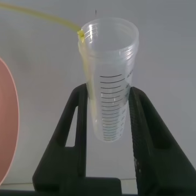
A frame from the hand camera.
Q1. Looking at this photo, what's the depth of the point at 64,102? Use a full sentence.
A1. From the viewpoint of this photo, the point at 64,102 is 12 in away.

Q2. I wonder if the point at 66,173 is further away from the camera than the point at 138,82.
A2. nope

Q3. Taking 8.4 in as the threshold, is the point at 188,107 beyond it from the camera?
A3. yep

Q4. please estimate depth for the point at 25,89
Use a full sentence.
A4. Seen from the camera, the point at 25,89 lies at a depth of 12 in.

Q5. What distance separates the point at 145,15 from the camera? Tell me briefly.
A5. The scene depth at the point at 145,15 is 11 in.

